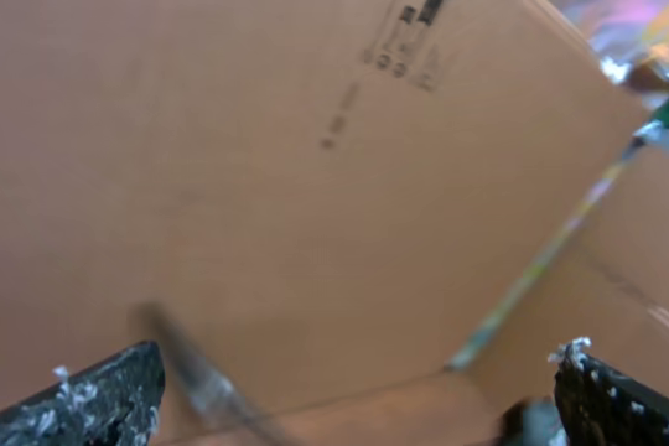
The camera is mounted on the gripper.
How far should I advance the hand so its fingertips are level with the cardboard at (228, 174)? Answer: To be level with the cardboard at (228, 174), the gripper must still advance 12.4 inches.
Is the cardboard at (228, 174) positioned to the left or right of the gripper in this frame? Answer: The lateral correction needed for the cardboard at (228, 174) is to the left.
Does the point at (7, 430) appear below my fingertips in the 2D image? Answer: Yes.
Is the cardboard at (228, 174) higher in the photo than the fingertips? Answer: Yes.
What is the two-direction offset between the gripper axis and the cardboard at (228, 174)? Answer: The sideways and vertical offset from the gripper's axis to the cardboard at (228, 174) is 5.4 inches to the left and 2.4 inches down.
